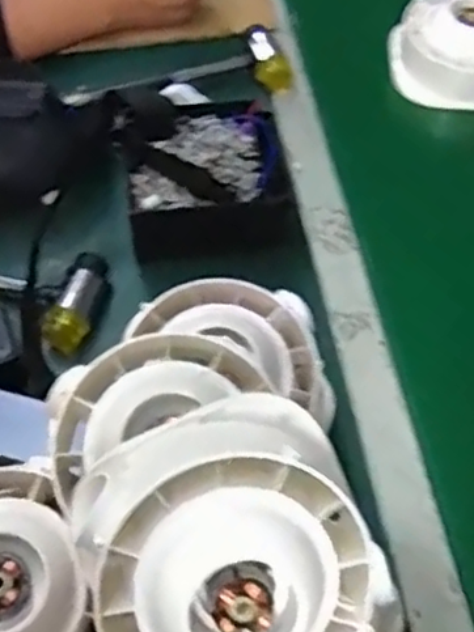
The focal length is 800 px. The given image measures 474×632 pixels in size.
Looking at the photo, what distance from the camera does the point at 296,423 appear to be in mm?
422

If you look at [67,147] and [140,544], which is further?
[67,147]

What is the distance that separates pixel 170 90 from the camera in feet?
2.330

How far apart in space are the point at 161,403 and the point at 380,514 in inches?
9.05

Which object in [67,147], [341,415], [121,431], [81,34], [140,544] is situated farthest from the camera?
[81,34]

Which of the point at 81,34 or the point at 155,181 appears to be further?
the point at 81,34

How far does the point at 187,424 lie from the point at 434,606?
250 millimetres

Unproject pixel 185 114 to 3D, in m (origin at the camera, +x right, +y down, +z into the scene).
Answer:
(-0.045, -0.174, 0.677)

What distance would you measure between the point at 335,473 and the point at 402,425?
209 millimetres

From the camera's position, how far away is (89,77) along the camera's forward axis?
0.795m

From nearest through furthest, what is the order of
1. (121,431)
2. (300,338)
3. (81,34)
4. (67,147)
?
(121,431)
(300,338)
(67,147)
(81,34)

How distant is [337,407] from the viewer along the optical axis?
60.5cm

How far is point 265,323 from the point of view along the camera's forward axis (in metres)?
0.536

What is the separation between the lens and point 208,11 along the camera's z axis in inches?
32.36

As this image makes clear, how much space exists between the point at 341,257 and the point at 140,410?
319 millimetres

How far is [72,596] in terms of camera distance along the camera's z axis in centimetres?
44.9

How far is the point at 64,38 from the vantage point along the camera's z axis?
78.9 cm

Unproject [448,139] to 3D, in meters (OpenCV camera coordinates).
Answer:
(0.222, -0.185, 0.827)

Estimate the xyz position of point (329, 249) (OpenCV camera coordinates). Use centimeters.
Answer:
(8.1, -5.9, 70.0)

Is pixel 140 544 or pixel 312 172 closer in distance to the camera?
pixel 140 544

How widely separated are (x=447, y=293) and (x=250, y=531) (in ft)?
1.728

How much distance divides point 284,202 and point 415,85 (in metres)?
0.258

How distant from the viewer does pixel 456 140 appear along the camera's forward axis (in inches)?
32.57
